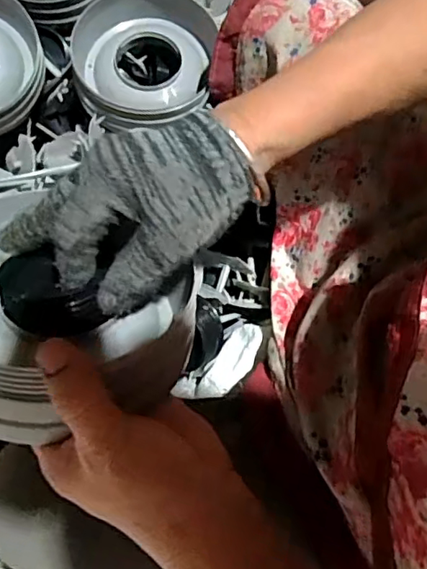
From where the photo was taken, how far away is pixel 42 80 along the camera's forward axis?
59.6 cm

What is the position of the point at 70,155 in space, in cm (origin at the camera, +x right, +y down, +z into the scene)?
(-15.0, -13.8, 56.5)

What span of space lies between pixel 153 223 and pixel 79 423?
98 millimetres

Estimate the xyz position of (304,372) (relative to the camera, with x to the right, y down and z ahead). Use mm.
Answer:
(71, 64, 434)

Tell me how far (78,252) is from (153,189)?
0.057 m

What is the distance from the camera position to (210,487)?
26.2 centimetres

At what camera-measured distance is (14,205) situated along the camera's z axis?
358mm

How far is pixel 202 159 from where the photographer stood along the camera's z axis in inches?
10.74

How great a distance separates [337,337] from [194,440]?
0.201 metres

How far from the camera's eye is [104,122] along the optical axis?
0.555 m

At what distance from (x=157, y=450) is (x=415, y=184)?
32.1 centimetres

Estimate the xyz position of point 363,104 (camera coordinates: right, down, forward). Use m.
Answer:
(0.087, -0.105, 0.306)

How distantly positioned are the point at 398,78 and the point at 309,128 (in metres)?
0.065

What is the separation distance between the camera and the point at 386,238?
45.1 centimetres

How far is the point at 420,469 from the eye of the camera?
0.252 metres

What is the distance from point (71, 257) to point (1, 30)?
414 millimetres

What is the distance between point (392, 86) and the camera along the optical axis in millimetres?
305

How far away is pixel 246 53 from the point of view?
47.1 cm
